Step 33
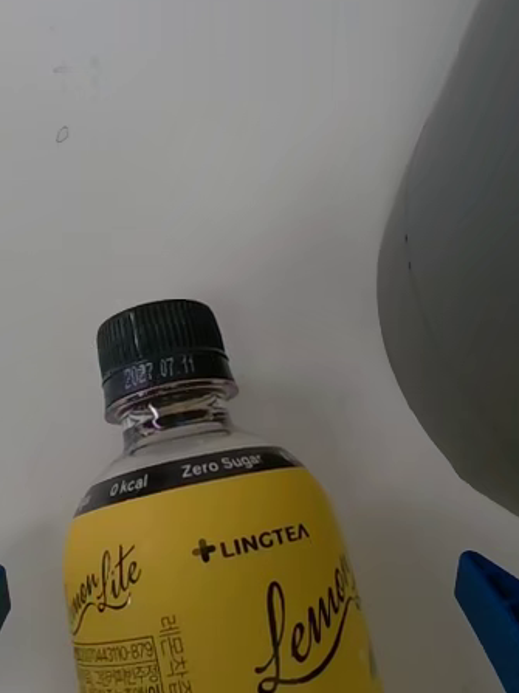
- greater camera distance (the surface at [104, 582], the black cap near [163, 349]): black cap near [163, 349]
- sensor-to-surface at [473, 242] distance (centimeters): 13
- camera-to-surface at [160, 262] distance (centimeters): 19
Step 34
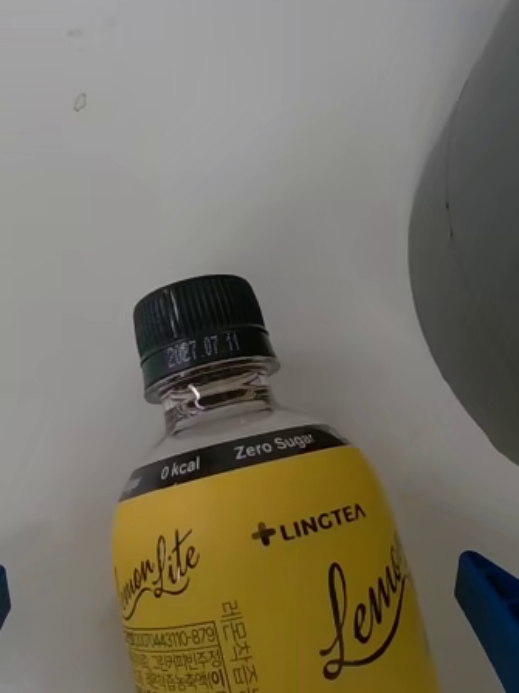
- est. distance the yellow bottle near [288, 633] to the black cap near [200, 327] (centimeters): 6
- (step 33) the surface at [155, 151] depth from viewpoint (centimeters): 20
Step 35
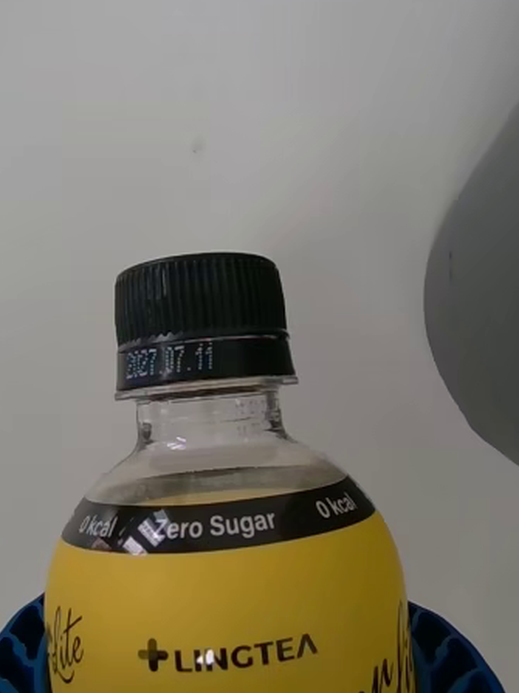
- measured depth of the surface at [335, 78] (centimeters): 28
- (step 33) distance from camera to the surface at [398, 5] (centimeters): 24
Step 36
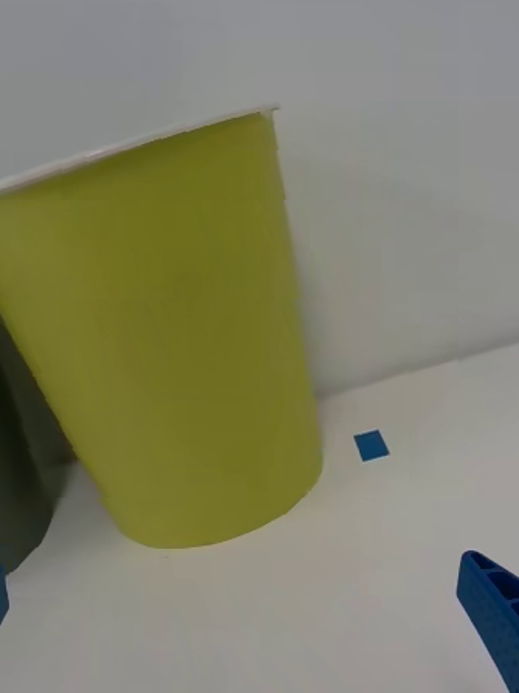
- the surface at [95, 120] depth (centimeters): 45
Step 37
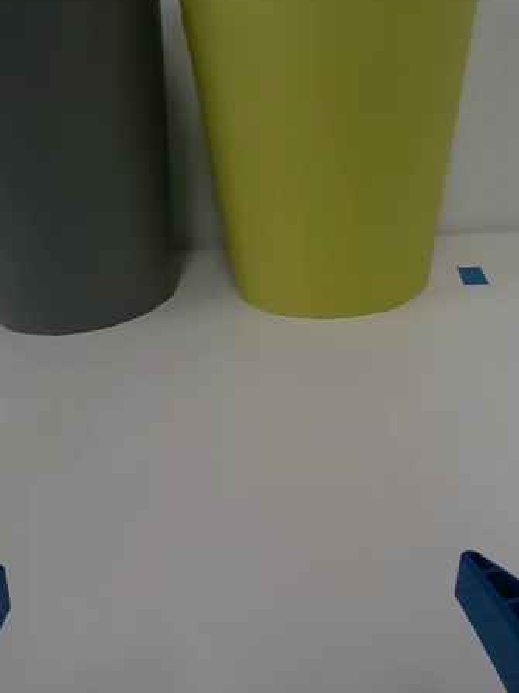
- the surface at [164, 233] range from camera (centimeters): 49
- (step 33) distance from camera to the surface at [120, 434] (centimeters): 17
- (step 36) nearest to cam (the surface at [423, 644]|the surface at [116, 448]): surface at [423, 644]
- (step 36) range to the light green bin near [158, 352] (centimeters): 32
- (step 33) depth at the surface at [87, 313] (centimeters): 18
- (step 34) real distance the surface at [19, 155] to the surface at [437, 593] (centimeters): 18
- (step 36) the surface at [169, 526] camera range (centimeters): 36
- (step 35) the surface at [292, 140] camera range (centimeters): 27
